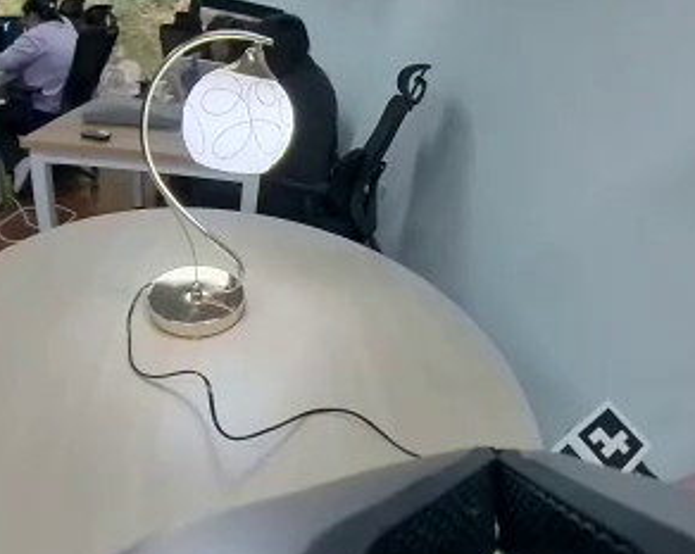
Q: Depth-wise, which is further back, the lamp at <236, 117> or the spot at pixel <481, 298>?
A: The spot at pixel <481, 298>
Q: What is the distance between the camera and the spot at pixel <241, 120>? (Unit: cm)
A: ~40.0 cm
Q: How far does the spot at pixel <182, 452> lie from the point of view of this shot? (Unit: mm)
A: ~404 mm
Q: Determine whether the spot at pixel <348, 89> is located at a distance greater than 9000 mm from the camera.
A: No
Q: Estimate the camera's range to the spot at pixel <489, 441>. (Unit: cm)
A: ~46.8 cm
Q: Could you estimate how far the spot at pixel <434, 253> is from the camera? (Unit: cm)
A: ~154.1 cm
